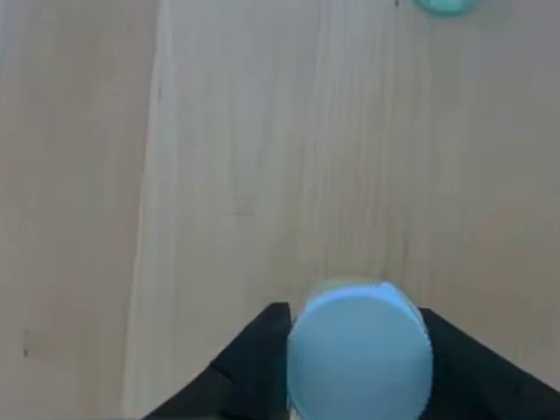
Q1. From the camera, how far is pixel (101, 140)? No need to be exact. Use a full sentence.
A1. The depth of pixel (101, 140) is 0.16 m.

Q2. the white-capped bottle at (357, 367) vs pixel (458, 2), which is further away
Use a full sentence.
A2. Between the white-capped bottle at (357, 367) and pixel (458, 2), the greater distance from the camera belongs to pixel (458, 2).

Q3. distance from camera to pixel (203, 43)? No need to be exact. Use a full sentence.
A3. Pixel (203, 43) is at a depth of 0.15 m.

